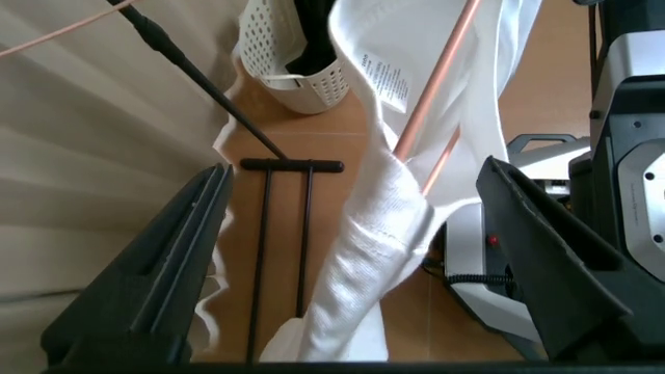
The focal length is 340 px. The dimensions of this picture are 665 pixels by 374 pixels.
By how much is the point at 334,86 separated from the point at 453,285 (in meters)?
0.724

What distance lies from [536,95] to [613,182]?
3.392ft

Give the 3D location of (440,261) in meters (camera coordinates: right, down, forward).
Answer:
(0.355, 0.235, 1.074)

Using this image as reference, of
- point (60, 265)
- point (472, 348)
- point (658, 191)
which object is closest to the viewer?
point (658, 191)

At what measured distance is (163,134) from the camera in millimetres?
949

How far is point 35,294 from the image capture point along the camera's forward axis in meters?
0.617

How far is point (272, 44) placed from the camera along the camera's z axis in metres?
1.264

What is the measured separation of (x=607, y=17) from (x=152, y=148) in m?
0.966

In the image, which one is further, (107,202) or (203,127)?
(203,127)

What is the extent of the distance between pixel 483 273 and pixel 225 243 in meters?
0.907

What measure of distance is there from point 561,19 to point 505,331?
3.822 ft

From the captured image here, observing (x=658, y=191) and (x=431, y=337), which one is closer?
(x=658, y=191)

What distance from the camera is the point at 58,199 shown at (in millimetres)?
682

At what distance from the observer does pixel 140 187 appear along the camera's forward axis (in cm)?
89.1

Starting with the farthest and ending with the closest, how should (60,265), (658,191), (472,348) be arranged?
(472,348) > (60,265) > (658,191)

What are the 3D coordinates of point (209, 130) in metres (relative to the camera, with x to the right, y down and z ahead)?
(-0.417, -0.201, 1.176)

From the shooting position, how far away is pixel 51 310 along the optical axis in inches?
25.79

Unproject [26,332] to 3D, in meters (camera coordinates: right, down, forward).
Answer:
(-0.567, 0.273, 0.628)

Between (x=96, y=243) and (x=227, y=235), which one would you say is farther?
(x=227, y=235)

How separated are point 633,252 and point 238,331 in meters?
1.175

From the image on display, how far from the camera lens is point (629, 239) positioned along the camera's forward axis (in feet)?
1.087

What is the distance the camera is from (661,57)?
34.6 cm

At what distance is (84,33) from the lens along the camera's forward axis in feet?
2.265
